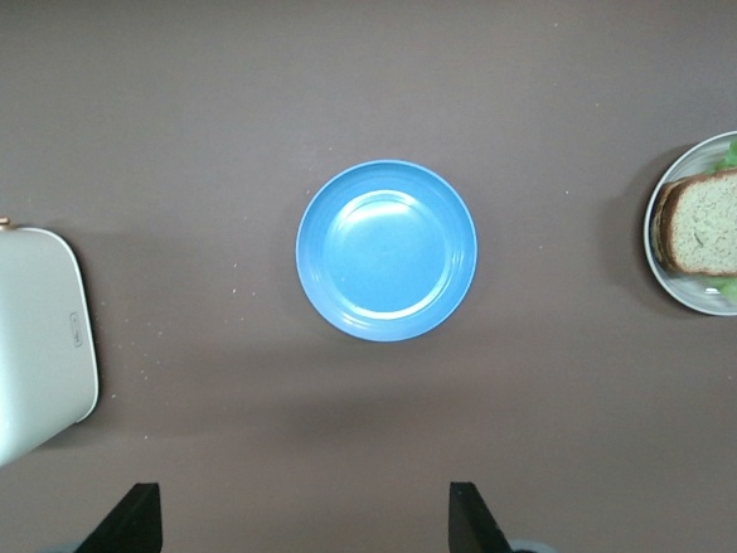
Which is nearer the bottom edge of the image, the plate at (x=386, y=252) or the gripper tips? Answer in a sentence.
The gripper tips are nearer the bottom of the image than the plate at (x=386, y=252).
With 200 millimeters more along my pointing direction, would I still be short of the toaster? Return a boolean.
true
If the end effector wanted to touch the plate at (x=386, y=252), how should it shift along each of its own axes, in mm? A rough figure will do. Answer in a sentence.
In the tool frame, the plate at (x=386, y=252) is offset from the fingertips by 64 millimeters to the right, 90 millimeters up and 401 millimeters forward.
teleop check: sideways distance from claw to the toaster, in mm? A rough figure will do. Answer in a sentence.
The lateral move that lines the hand up with the toaster is 286 millimeters to the left.
